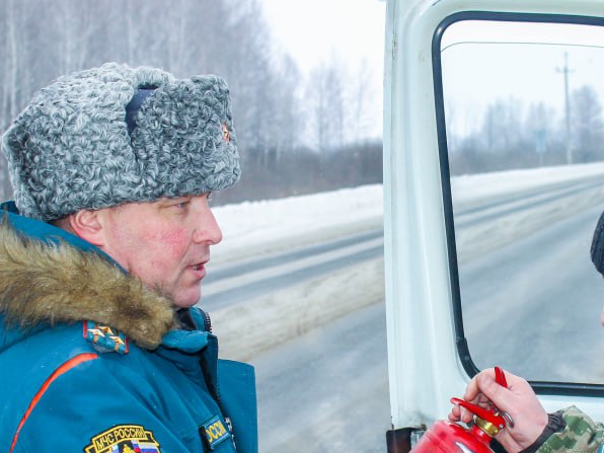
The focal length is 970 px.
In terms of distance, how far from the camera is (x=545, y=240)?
2659 mm

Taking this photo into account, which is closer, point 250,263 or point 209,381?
point 209,381

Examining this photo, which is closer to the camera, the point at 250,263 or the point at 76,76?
the point at 76,76

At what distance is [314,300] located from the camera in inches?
438

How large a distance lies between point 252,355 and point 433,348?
664 centimetres

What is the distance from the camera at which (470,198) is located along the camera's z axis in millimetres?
2381

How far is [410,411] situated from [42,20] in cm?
3915

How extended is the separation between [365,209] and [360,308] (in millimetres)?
13737

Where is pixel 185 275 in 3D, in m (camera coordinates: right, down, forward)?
(-0.22, 0.10, 1.92)

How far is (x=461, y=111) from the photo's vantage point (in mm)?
2327

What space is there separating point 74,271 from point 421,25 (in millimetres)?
1020

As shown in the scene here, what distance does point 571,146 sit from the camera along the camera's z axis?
8.37 feet

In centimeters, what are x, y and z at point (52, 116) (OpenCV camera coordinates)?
(-43, -19, 175)

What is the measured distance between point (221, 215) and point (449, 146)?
65.8 feet

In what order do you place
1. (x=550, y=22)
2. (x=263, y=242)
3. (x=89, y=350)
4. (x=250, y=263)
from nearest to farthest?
(x=89, y=350) < (x=550, y=22) < (x=250, y=263) < (x=263, y=242)

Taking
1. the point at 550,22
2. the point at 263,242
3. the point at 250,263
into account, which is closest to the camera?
the point at 550,22

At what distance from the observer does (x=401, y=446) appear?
2160 mm

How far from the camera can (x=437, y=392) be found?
2.20 meters

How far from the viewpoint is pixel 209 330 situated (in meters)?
2.04

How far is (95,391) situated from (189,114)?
557mm

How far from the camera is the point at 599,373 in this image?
2.46 m

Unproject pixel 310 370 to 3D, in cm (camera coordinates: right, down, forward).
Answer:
(7, 123, 823)
